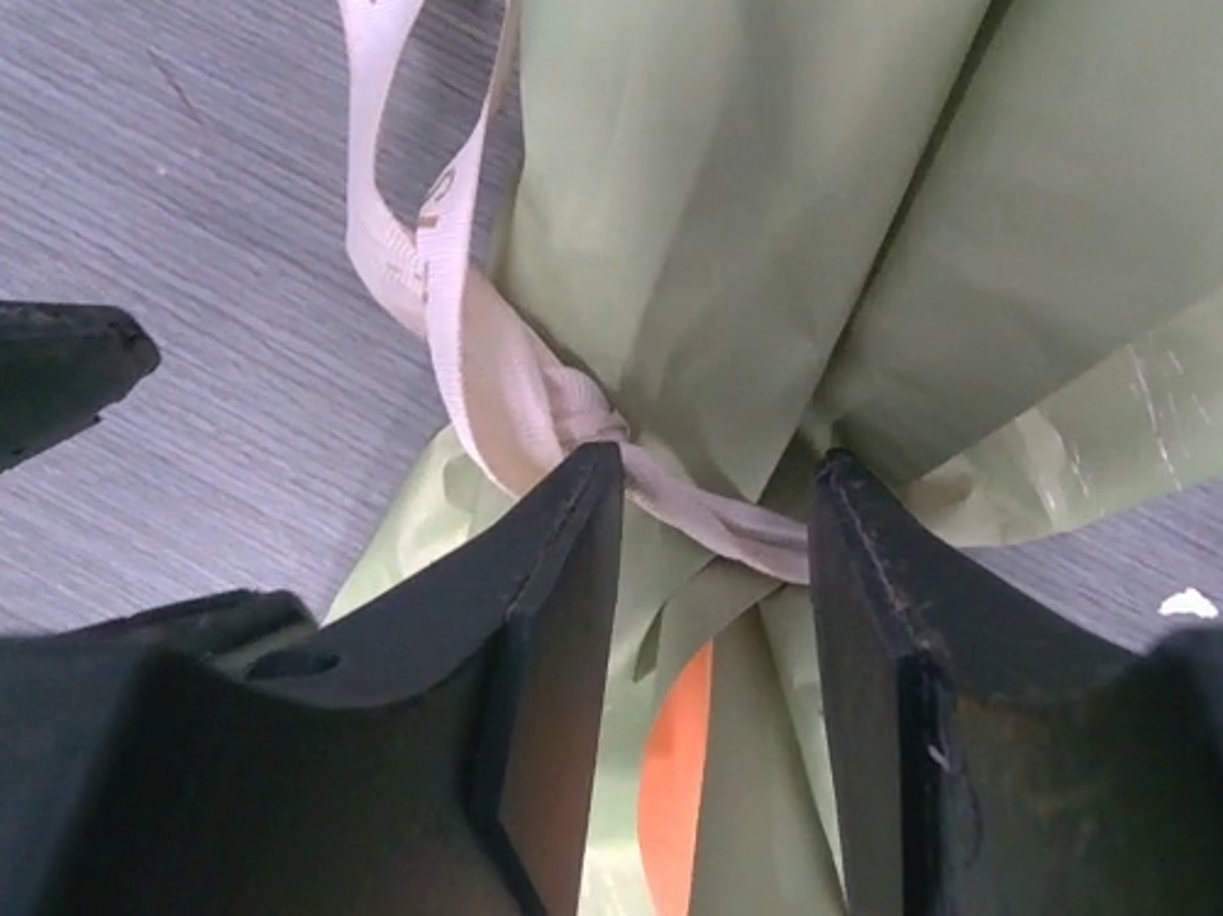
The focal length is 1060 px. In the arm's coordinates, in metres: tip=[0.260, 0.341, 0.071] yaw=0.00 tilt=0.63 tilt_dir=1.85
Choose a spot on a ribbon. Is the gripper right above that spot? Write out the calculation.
Ribbon: at (391, 37)
Spot straight below the gripper: (707, 471)
Gap right in the picture ≈ -0.065 m
Gap up in the picture ≈ 0.059 m
Picture right, in the arm's axes = (cos(yaw), sin(yaw)) = (cos(0.00), sin(0.00)) = (1.000, 0.000)
Picture up, in the arm's axes = (-sin(yaw), cos(yaw)) = (0.000, 1.000)
Move = gap right * picture right + gap up * picture up = -0.065 * (1.000, 0.000) + 0.059 * (0.000, 1.000) = (-0.065, 0.059) m
Target = tip + move = (0.260, 0.341) + (-0.065, 0.059) = (0.195, 0.400) m
Length of the move = sqrt((-0.065)^2 + 0.059^2) = 0.088 m
Lined up (within 0.02 m)? 0.088 >= 0.02, so no
